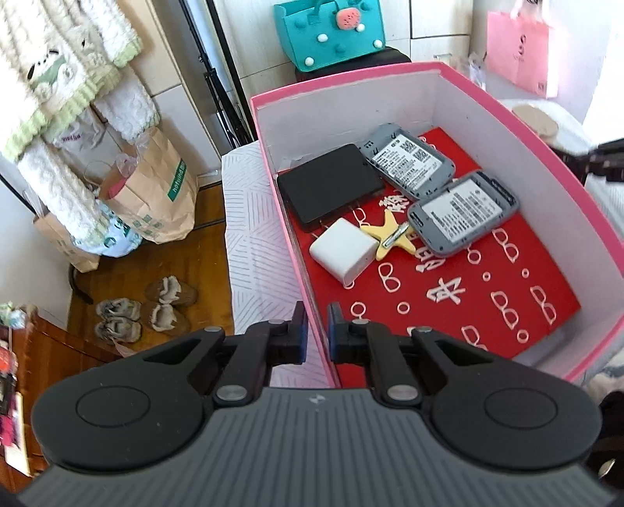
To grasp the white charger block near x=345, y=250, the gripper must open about forty-five millimetres.
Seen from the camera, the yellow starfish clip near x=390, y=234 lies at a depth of two hundred thirty-five millimetres.
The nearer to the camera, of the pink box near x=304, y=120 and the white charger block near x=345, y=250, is the white charger block.
